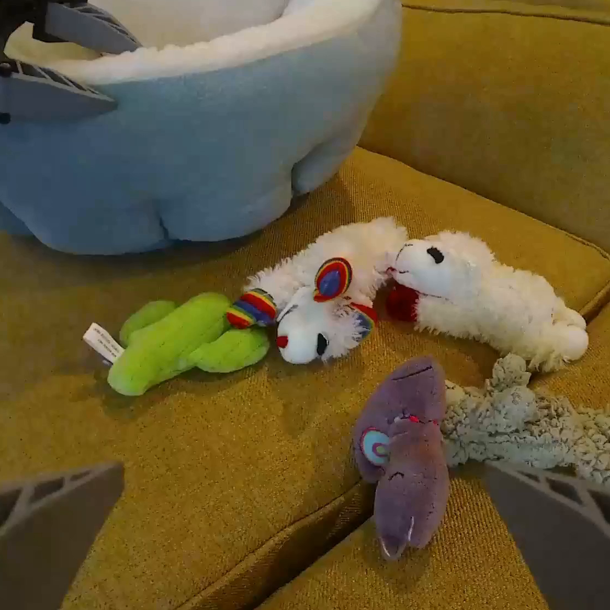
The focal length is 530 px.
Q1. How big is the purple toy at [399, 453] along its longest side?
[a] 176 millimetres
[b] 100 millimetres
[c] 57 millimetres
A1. [b]

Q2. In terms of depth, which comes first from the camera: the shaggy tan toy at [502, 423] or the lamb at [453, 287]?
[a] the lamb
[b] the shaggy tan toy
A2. [b]

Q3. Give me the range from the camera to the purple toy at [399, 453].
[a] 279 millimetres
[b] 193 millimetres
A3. [a]

